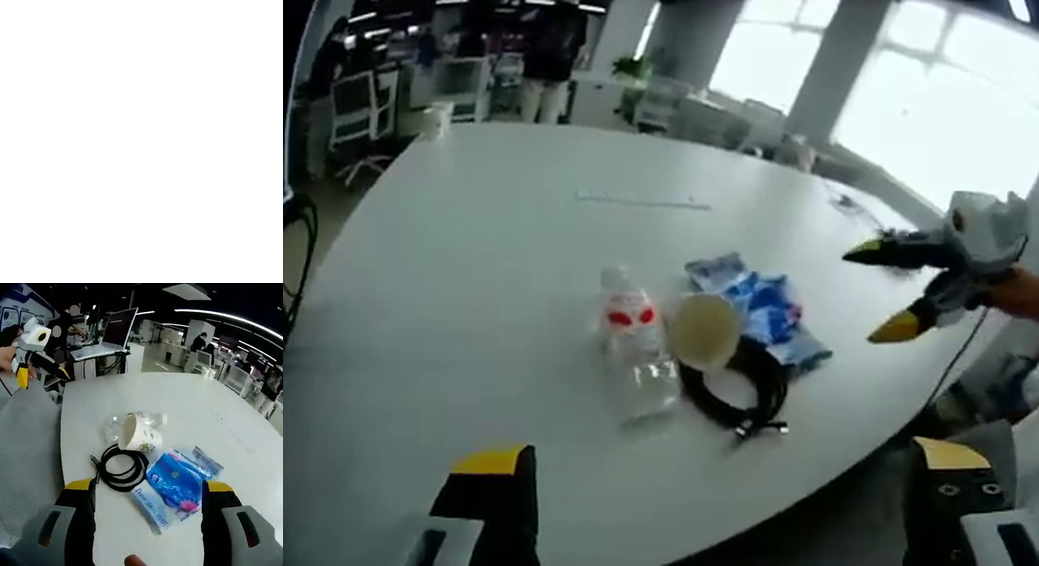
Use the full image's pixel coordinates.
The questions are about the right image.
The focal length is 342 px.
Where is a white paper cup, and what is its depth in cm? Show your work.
Pixel: (707, 331)
Edges: (691, 366), (714, 294)
Apparent size = √((714 − 691)² + (366 − 294)²) = 76 px
Actual size ≈ 7.1 cm
Depth = focal length × actual size / apparent size = 342 × 7.1 / 76 = 31.9 cm
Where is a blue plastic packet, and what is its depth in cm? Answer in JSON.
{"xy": [769, 313], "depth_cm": 44.5}
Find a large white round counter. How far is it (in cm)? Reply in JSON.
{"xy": [453, 278], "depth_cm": 32.3}
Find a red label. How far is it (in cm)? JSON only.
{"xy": [620, 318], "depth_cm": 30.5}
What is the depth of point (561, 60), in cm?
182.9
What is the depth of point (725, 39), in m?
3.64
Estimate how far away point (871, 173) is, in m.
2.40
